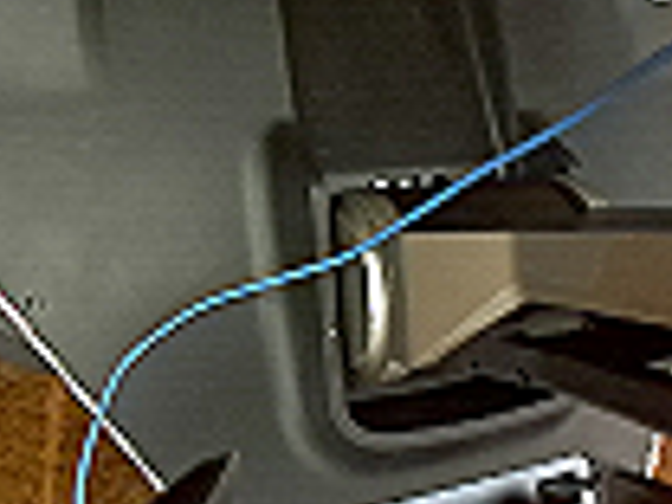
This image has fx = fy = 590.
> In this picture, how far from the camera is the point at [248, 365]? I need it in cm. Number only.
38.1
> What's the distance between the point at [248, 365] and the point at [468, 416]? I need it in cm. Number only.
15.4
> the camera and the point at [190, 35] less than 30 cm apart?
no
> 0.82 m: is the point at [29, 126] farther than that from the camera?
no
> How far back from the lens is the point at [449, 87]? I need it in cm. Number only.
49.4
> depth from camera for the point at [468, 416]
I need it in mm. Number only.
406
